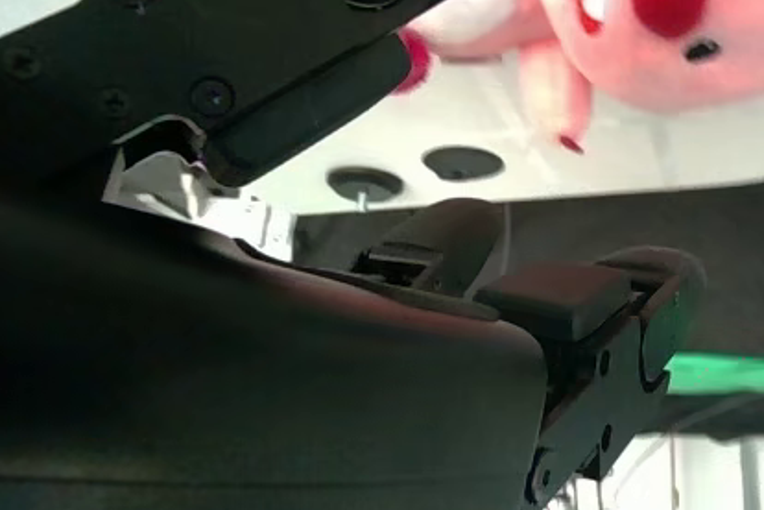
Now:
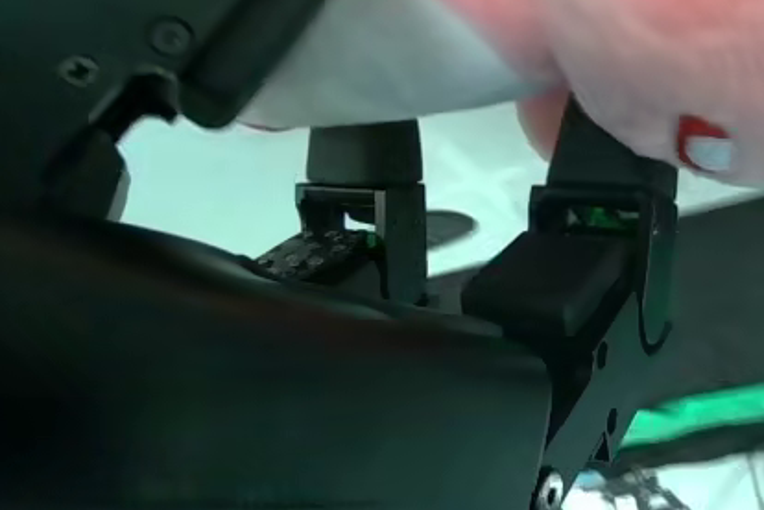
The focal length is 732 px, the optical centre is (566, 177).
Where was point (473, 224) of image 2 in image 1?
[501, 166]
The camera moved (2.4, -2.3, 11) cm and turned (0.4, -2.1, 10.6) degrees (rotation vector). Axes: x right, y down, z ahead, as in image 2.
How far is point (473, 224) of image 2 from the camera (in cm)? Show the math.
In image 1: (501, 166)
Lens distortion: small
With the camera's turn undone = (501, 166) rotated by (-0.4, 2.1, -10.6) degrees = (527, 181)
Disparity in x = 527 - 473 = 54 px
Pixels from centre = 527 - 566 = -39 px
Depth = (focal length · move right - pixels from centre · move ahead) / disparity = (732 · 2.4 - (-39) · 11) / 54 = (1756.8 - (-429)) / 54 = 2185.8 / 54 = 40.5 cm
